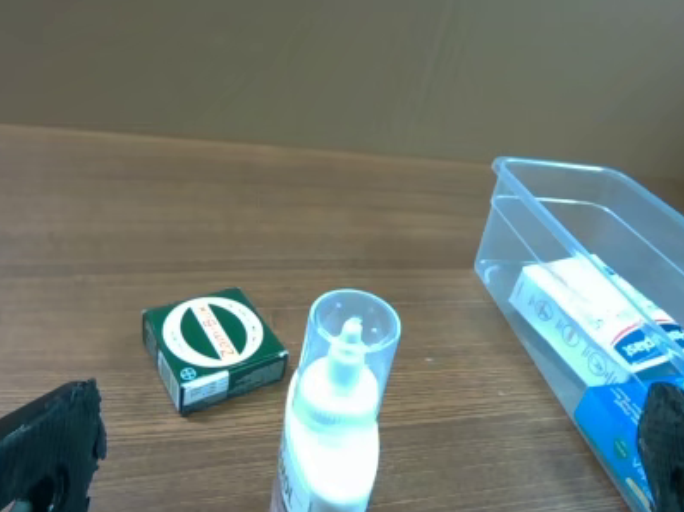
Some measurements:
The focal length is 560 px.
Q1. Thinking about the green box at [213, 347], would the bottle at [329, 454] need to go farther away from the camera or closer to the camera to end up in the same spot?
A1. Farther

Q2. left or right: which way does the green box at [213, 347] go to reach the bottle at [329, 454]?
A2. Right

Q3. Is the green box at [213, 347] too wide for the jaws at an opening of 40 millimeters?
A3. Yes

